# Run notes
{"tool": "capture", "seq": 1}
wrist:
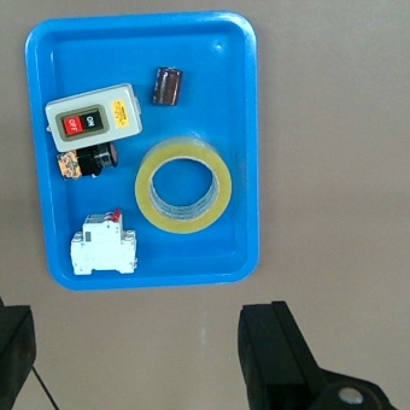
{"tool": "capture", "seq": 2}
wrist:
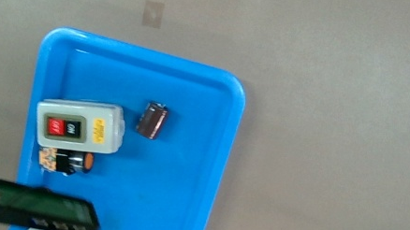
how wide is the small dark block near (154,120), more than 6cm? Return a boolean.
False
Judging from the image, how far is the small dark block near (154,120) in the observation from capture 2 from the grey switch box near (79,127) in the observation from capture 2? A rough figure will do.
9cm
